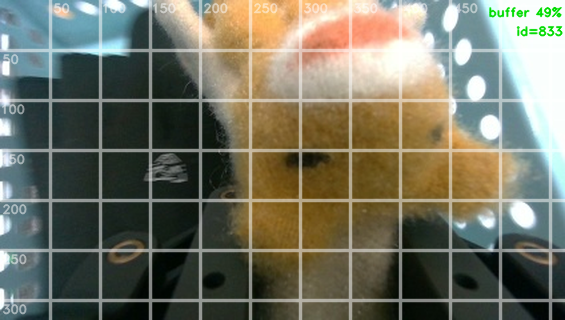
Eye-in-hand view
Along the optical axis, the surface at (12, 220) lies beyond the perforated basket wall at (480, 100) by 2.6 cm.
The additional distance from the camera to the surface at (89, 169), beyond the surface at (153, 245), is 7.0 cm.
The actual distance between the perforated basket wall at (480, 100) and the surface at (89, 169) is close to 16.6 cm.
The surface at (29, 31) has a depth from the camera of 16.1 cm.
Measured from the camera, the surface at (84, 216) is 13.3 cm away.
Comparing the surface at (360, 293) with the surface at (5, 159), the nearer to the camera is the surface at (360, 293).
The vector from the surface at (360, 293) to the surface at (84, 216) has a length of 12.8 cm.
